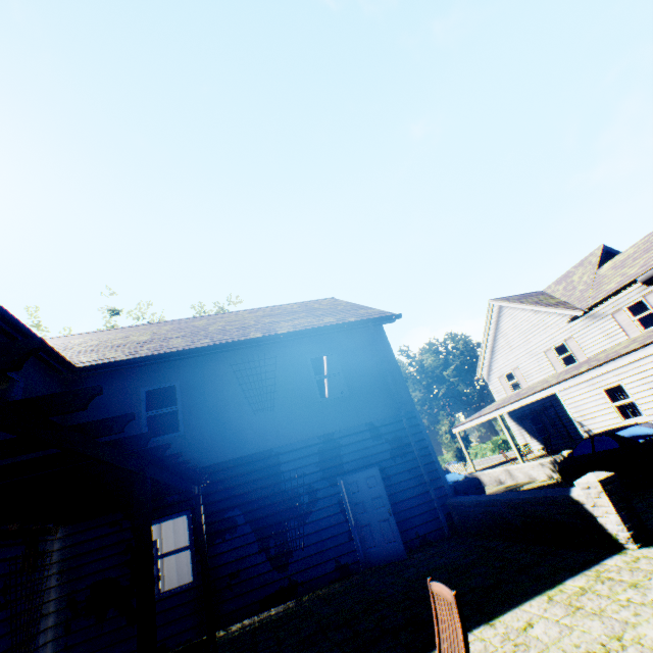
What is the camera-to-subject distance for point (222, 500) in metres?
8.52

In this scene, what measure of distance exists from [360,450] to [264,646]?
4984mm

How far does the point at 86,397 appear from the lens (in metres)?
2.44

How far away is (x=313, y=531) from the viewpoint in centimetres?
856

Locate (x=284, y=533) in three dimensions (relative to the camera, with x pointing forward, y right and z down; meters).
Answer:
(8.42, -1.09, 5.33)

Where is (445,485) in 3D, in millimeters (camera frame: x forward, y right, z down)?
(9742, 3547, 4734)

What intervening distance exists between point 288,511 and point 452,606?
23.3 ft

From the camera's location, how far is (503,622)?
160 inches

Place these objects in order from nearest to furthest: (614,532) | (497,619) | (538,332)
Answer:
(497,619) → (614,532) → (538,332)

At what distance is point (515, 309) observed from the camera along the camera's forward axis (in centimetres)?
2402

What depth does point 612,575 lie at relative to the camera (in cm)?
433

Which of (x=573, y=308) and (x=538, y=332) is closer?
(x=573, y=308)

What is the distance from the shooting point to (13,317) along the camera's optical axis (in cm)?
666

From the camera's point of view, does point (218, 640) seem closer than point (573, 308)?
Yes

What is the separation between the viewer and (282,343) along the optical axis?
36.2ft

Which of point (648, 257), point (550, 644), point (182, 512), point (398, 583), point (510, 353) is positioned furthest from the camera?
point (510, 353)

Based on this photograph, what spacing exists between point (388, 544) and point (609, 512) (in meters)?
5.09

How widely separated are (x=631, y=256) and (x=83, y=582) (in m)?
26.8

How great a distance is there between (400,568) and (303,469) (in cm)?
329

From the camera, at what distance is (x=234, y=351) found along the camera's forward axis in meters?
10.6

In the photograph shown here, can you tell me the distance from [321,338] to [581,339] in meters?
17.9

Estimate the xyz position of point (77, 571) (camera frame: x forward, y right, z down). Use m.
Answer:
(7.35, -5.61, 5.52)

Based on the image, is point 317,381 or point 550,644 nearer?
point 550,644
